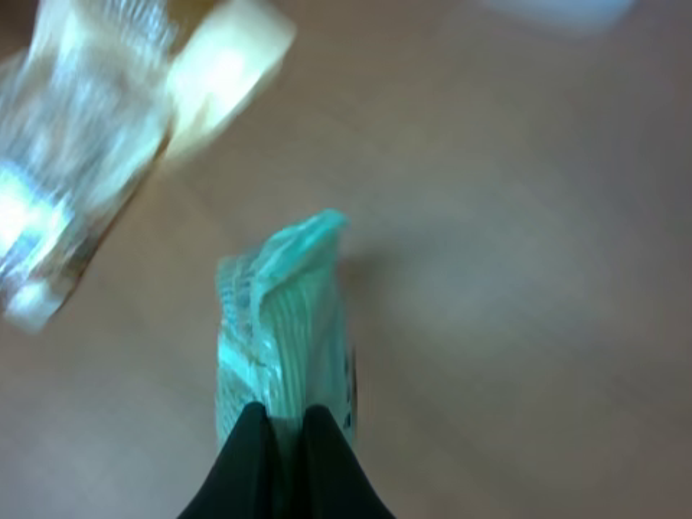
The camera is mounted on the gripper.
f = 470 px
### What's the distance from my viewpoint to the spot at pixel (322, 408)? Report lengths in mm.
89

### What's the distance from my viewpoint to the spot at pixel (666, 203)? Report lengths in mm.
261

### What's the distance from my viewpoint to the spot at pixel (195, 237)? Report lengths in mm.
277

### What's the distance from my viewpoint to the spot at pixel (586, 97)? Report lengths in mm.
267

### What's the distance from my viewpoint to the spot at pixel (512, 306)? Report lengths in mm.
262

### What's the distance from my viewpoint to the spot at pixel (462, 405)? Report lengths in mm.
260

